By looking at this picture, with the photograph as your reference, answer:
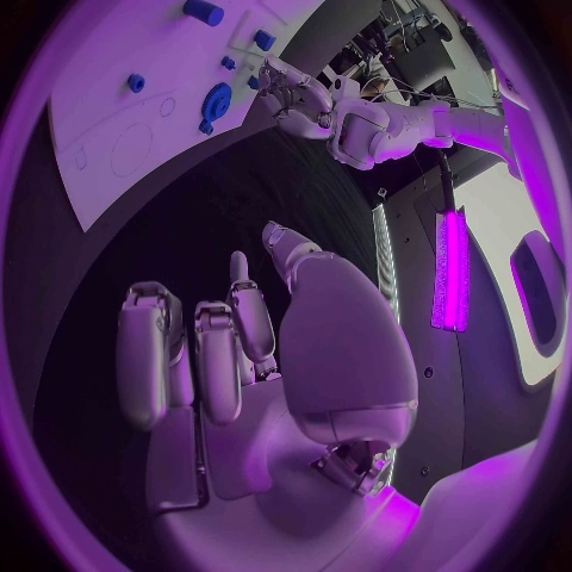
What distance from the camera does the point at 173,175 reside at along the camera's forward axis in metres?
0.255

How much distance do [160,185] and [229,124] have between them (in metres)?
0.195

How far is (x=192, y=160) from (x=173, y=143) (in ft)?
0.344

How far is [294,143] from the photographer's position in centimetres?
140.6

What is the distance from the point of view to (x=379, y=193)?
2.513m

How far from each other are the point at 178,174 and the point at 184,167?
0.059 feet

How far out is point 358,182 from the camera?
101.93 inches

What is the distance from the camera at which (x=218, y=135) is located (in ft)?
0.976

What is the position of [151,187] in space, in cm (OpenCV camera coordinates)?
(-23.3, -14.1, 21.4)

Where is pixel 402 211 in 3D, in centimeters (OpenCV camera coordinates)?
(185.7, -91.7, 197.7)

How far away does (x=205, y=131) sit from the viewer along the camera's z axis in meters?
0.219

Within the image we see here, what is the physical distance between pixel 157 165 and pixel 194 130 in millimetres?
81

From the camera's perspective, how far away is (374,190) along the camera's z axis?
2.520 meters

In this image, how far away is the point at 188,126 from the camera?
0.619 ft

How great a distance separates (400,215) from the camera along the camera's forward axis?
1.972 metres

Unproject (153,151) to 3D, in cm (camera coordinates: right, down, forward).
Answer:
(-18.5, -15.4, 15.7)
